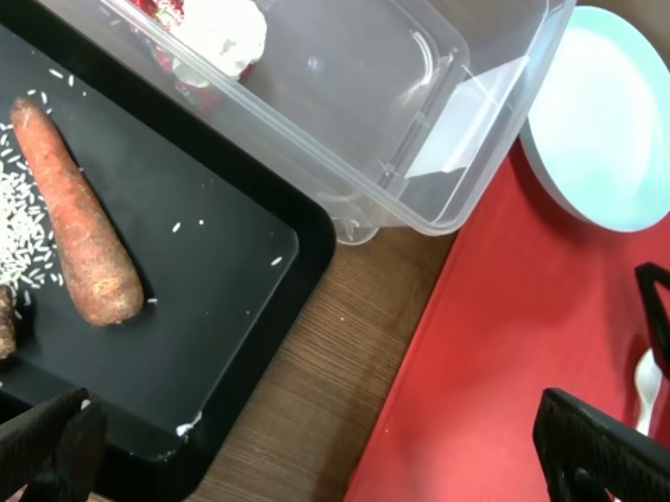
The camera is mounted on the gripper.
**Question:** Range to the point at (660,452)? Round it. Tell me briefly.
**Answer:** Approximately 7 centimeters.

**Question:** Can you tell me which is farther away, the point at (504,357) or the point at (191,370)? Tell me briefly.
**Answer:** The point at (504,357) is more distant.

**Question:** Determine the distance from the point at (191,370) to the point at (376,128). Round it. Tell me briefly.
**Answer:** Around 20 centimeters, point to point.

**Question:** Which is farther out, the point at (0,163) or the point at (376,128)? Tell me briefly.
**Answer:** The more distant is the point at (376,128).

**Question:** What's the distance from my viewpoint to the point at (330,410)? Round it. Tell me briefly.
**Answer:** It's roughly 31 centimeters from the lens.

